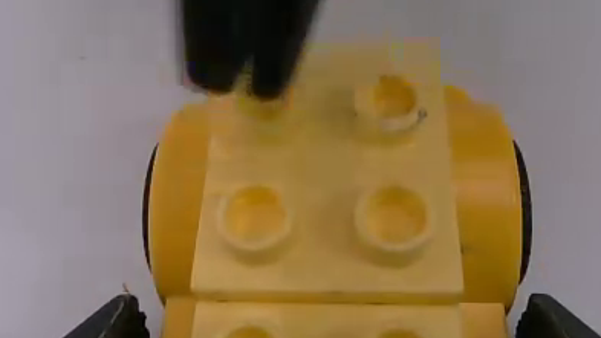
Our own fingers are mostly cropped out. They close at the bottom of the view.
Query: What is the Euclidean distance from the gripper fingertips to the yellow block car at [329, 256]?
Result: About 34 mm straight-line.
